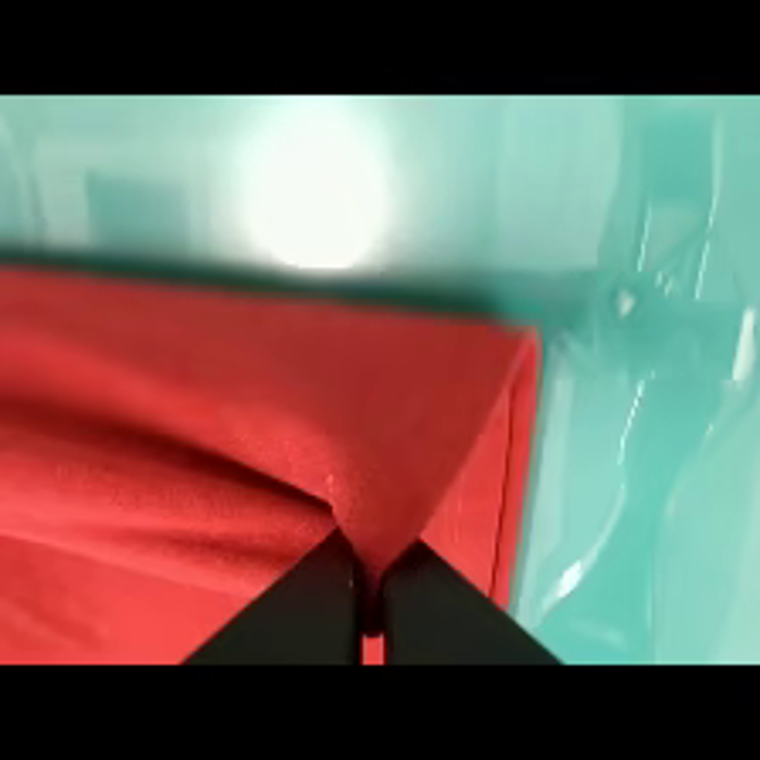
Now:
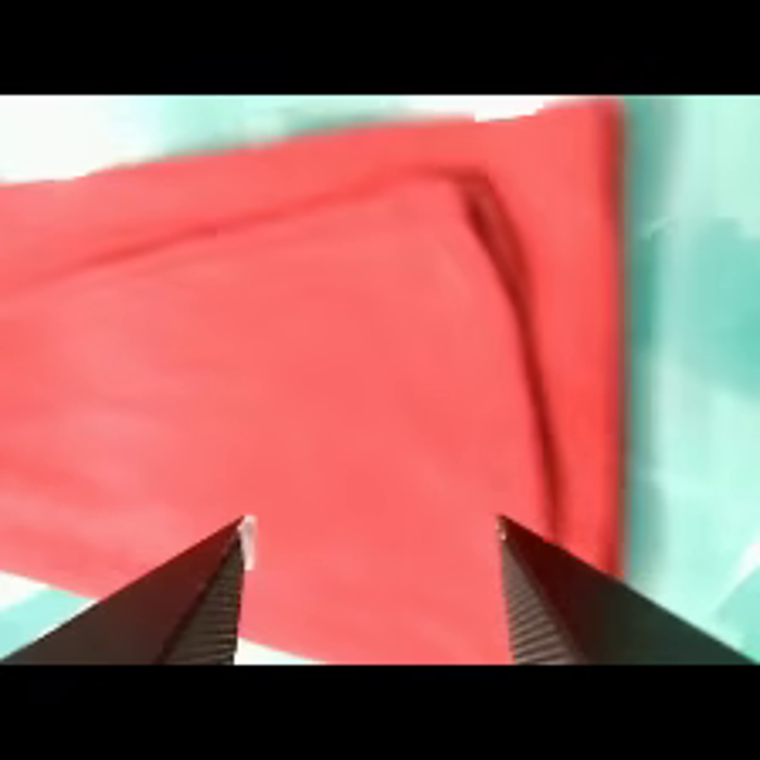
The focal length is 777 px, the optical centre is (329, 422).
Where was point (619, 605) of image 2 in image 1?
on the gripper
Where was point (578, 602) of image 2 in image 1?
on the gripper
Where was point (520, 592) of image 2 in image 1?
on the gripper
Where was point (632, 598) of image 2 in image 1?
on the gripper
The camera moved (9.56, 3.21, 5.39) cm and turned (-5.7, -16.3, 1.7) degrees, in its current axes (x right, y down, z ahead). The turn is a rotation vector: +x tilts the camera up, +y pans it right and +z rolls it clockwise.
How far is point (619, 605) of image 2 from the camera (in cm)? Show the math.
In image 1: it moves with the camera, so can't triangulate
Depth ~ 12.5 cm
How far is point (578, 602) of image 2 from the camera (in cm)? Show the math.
In image 1: it moves with the camera, so can't triangulate
Depth ~ 12.8 cm
